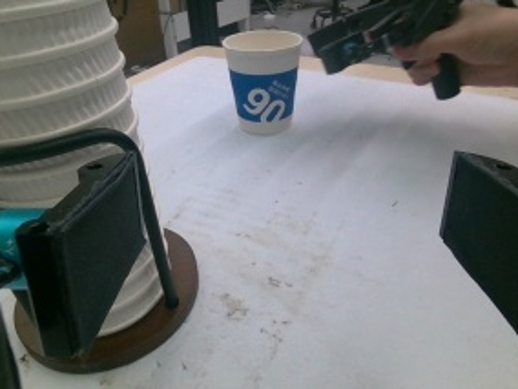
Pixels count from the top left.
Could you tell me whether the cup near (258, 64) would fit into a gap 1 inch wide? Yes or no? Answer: no
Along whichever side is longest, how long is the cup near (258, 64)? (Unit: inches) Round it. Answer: 4 inches
